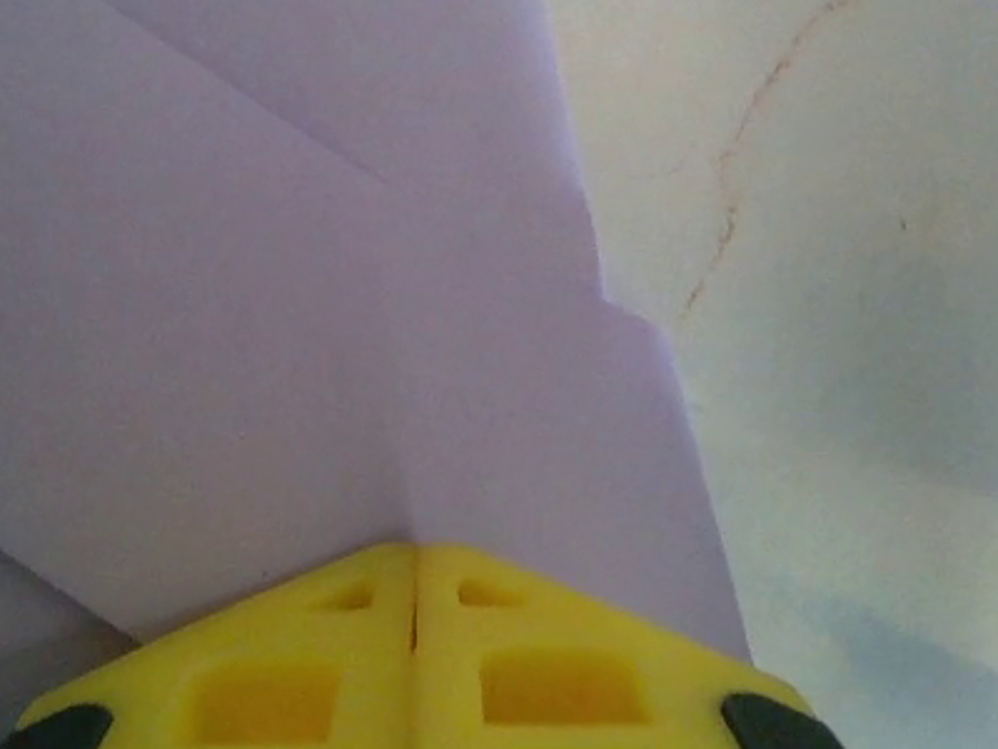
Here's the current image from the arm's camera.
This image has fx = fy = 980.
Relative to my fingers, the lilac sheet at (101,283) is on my left.
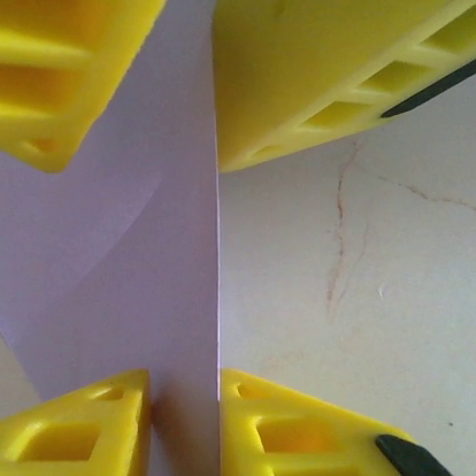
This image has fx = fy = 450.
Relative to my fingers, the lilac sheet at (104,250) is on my left.
